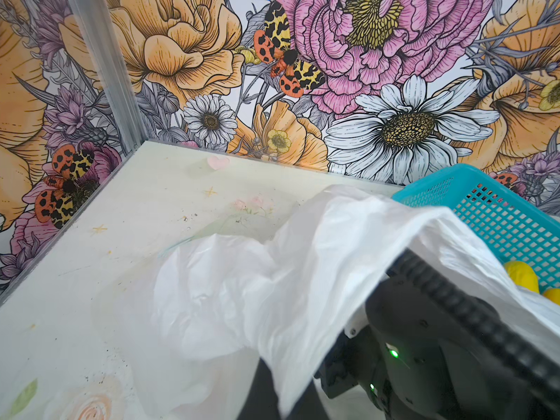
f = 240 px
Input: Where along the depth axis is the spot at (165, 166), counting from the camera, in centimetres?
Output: 53.2
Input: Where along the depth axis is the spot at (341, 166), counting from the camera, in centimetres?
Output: 59.7
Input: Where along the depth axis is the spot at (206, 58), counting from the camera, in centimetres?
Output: 46.5
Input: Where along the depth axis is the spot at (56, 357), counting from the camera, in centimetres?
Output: 30.2
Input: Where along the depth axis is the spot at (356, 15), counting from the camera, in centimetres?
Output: 38.7
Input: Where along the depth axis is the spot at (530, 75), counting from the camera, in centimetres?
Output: 41.0
